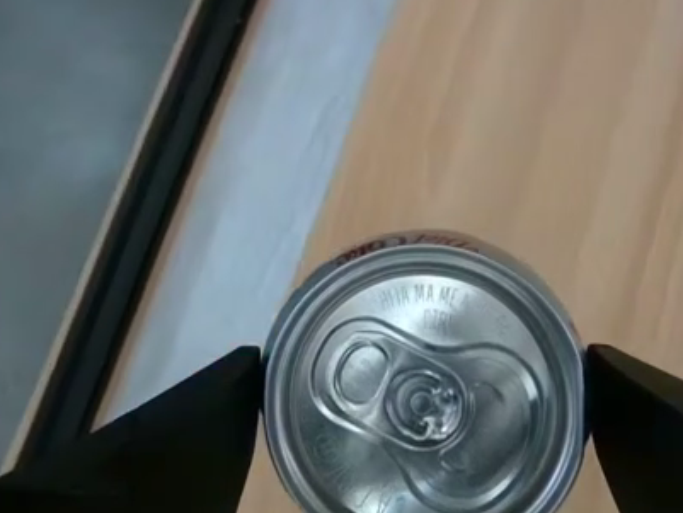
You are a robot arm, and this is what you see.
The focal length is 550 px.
[request] What depth does the camera see the spot at pixel (508, 382) at? I need it in meters. Leave out the unit.
[reply] 0.087
[request] How far back from the lens is the spot at pixel (2, 220)? I need it in meters. Leave out the unit.
[reply] 1.224
[request] What is the true 3D distance from the spot at pixel (508, 382) to the spot at pixel (230, 300)? I need it in meters. Leave out the unit.
[reply] 0.208
[request] Using depth, how far is the spot at pixel (2, 220) from the spot at pixel (351, 34)? I need it in meters. Leave out the unit.
[reply] 1.191
[request] Next: the spot at pixel (351, 34) or the spot at pixel (430, 166), which is closer to the camera?
[reply] spot at pixel (430, 166)
[request] Is the spot at pixel (516, 386) further back in the scene than the spot at pixel (230, 300)?
[reply] No.
